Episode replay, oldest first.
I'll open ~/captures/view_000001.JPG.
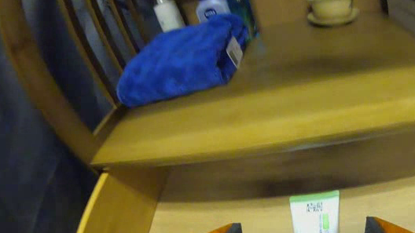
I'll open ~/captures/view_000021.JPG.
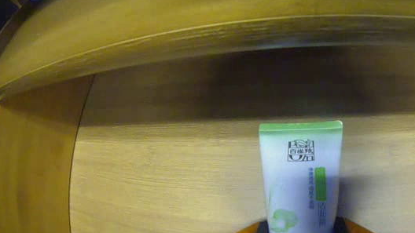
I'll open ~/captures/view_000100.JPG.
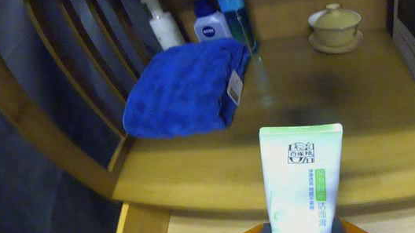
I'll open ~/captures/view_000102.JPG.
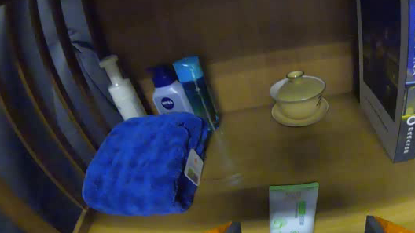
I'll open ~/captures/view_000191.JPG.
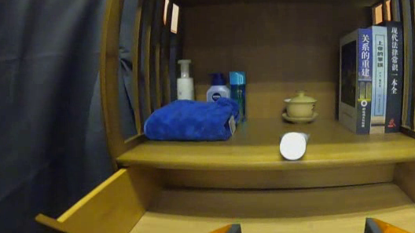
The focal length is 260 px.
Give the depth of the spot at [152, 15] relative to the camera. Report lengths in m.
0.532 m.
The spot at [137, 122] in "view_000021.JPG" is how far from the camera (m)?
0.235 m.
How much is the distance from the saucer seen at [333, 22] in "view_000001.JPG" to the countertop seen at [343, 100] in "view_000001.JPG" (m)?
0.241 m.
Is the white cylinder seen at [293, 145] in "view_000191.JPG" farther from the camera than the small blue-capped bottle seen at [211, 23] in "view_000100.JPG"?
No.
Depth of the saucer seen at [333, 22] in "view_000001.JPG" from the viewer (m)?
0.363 m.
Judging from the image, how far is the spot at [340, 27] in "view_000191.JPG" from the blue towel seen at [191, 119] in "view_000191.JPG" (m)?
0.510 m.
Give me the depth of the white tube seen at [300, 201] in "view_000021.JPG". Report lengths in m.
0.114 m.
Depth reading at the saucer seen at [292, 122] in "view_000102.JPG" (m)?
0.383 m.
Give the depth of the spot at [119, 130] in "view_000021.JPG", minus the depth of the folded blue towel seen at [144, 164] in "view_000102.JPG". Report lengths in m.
-0.093 m.
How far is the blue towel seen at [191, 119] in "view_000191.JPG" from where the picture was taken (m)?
0.507 m.
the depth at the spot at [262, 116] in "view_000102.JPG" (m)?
0.449 m.
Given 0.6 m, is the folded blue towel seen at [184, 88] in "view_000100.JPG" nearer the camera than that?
Yes.
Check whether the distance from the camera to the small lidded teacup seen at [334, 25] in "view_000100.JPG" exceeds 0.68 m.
No.
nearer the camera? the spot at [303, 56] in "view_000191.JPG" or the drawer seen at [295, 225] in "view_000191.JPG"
The drawer seen at [295, 225] in "view_000191.JPG".
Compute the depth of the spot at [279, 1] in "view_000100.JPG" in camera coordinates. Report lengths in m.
0.415 m.
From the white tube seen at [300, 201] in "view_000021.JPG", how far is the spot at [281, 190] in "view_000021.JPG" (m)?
0.011 m.
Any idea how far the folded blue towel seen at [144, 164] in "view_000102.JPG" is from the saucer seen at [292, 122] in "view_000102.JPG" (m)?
0.231 m.
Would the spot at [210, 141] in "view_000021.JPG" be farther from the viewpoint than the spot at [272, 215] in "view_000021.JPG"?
Yes.
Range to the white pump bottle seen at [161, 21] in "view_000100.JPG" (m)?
0.450 m.
